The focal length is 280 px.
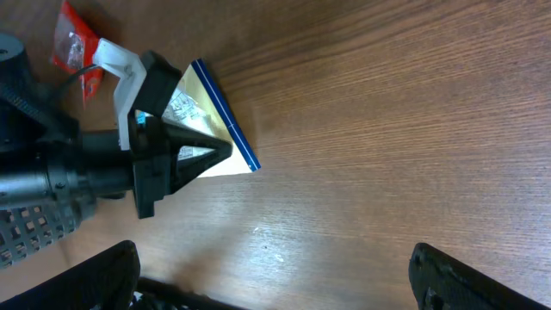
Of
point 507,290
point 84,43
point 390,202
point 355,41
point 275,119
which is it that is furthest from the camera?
point 84,43

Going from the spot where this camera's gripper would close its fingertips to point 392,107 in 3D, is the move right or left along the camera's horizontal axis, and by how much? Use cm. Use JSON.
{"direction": "right", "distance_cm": 10.0}

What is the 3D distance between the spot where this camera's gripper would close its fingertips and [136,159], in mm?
161

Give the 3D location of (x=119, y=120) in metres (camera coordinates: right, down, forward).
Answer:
(-0.120, -0.027, 0.218)

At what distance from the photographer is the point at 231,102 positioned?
0.328m

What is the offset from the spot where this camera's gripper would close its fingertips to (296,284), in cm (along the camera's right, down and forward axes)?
(3.0, 12.8, 25.4)

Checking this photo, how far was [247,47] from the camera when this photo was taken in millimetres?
296

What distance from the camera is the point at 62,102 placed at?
59.3 centimetres

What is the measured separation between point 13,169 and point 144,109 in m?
0.099

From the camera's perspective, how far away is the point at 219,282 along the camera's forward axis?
0.442m

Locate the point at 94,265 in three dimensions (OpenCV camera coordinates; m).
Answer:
(-0.048, 0.030, 0.074)

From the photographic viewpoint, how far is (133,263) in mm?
92

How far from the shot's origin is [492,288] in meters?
0.063

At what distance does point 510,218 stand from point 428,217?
0.055 metres

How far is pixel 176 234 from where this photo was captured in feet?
1.564

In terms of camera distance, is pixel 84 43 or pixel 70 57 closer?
pixel 84 43

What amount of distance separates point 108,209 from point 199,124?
409 mm

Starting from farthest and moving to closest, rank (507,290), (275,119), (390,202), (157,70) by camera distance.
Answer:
(275,119) > (390,202) > (157,70) > (507,290)

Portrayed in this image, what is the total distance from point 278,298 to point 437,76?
12.74 inches

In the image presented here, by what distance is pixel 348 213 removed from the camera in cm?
28.2

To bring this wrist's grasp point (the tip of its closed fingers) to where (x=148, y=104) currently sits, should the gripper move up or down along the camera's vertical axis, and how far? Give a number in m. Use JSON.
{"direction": "up", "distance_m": 0.074}

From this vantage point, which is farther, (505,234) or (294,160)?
(294,160)

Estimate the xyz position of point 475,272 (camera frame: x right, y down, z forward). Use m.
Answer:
(0.052, 0.030, 0.071)

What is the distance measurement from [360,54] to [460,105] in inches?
3.39

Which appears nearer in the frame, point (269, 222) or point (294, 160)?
point (294, 160)

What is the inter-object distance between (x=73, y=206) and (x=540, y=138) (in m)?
0.773

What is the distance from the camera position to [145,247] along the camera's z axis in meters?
0.552
